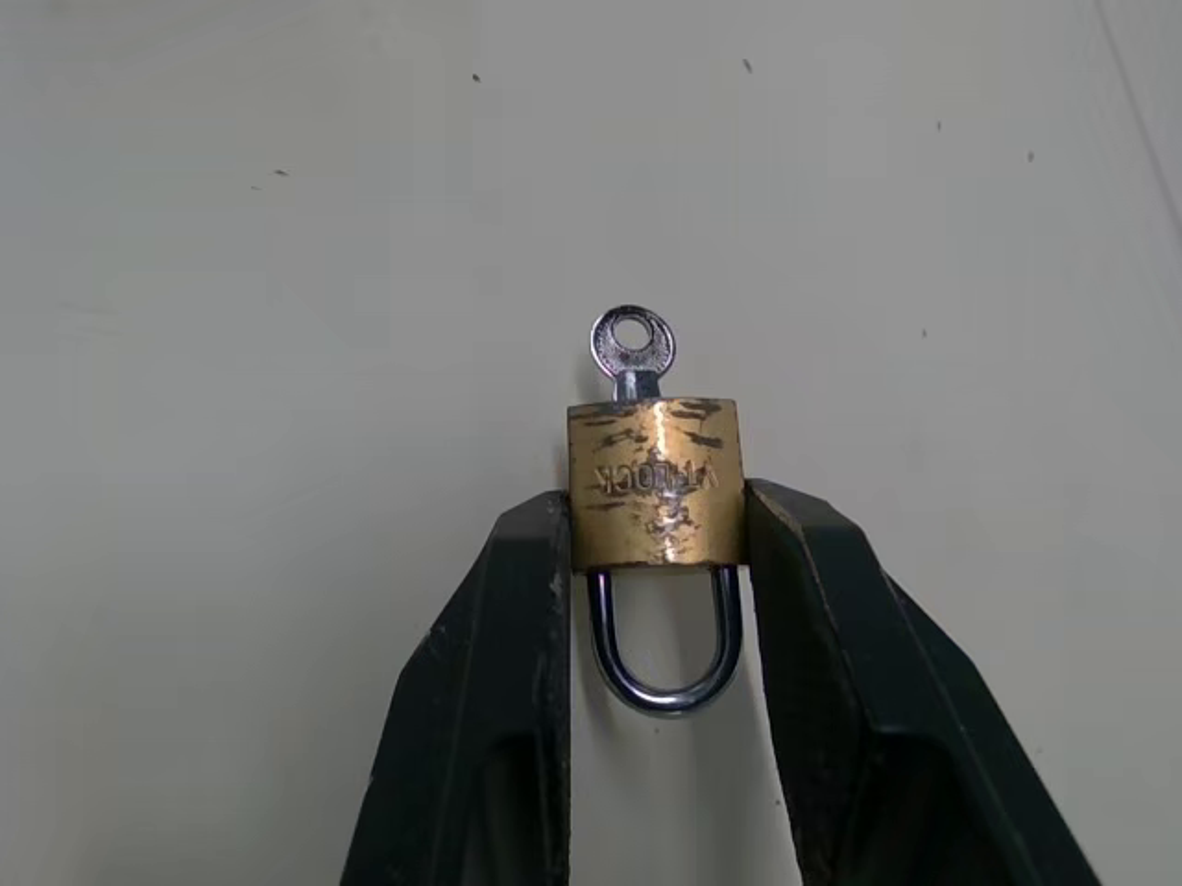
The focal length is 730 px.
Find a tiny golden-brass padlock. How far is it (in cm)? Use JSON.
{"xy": [654, 462], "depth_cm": 9.4}
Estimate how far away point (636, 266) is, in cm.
13.3
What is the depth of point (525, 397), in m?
0.118
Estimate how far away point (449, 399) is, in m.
0.112
